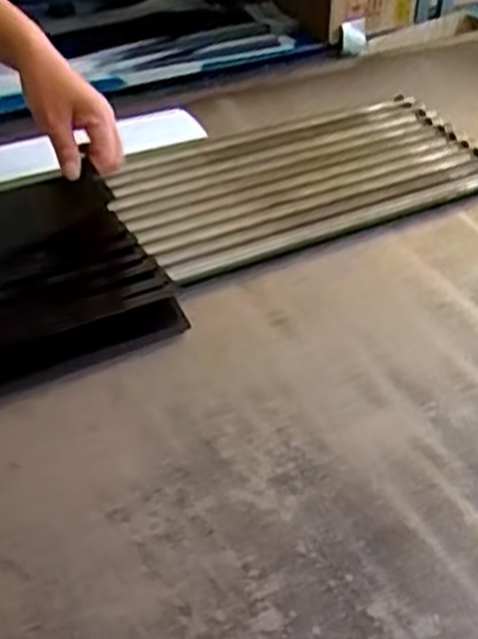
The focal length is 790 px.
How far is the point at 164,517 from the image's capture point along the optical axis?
1.769 ft

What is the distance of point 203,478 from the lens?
563mm

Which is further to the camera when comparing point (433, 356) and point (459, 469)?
point (433, 356)

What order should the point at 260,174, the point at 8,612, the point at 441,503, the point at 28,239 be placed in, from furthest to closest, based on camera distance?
the point at 260,174, the point at 28,239, the point at 441,503, the point at 8,612

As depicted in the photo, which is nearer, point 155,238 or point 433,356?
point 433,356

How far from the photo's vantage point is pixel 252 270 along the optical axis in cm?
75.4

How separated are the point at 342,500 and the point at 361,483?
22 millimetres

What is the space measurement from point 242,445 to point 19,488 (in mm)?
160

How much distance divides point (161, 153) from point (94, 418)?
0.377m

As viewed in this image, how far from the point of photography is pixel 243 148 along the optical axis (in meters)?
0.892

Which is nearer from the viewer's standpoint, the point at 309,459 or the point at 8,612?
the point at 8,612

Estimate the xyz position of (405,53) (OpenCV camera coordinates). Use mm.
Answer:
(230, -361, 1117)

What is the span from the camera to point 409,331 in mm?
669

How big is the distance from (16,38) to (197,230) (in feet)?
0.747

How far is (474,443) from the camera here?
1.912 feet

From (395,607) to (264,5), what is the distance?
6.075 feet

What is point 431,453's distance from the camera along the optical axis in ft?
1.897

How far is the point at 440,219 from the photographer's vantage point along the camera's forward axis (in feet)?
2.689

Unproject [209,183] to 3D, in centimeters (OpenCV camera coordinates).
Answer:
(-2.8, -13.8, 84.2)

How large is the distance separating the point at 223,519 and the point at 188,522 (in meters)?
0.024

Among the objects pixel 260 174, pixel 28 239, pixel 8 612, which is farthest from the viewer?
pixel 260 174

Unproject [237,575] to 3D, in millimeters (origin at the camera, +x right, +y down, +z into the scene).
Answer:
(-1, 166, 499)

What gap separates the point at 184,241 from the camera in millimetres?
780
